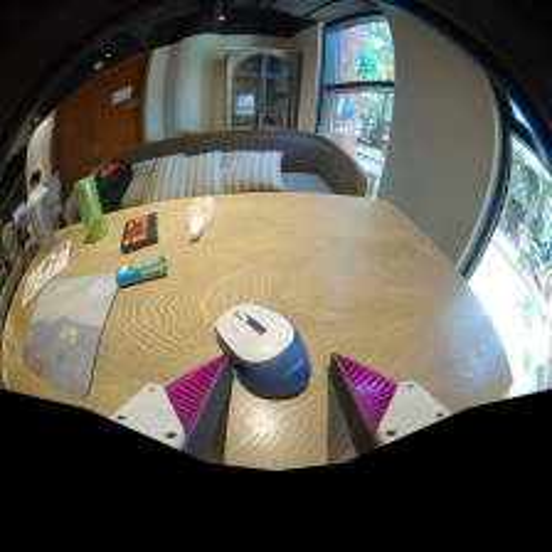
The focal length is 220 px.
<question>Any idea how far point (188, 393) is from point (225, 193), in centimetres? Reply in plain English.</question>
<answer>Point (225, 193) lies at a distance from point (188, 393) of about 107.3 centimetres.</answer>
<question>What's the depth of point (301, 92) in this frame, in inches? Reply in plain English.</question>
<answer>Point (301, 92) appears at a camera distance of 69.9 inches.</answer>
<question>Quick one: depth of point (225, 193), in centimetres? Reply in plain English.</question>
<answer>From the lens, point (225, 193) is about 103.1 centimetres away.</answer>
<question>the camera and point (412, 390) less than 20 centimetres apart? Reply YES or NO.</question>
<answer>YES</answer>
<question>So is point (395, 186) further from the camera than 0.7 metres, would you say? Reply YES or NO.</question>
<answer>YES</answer>
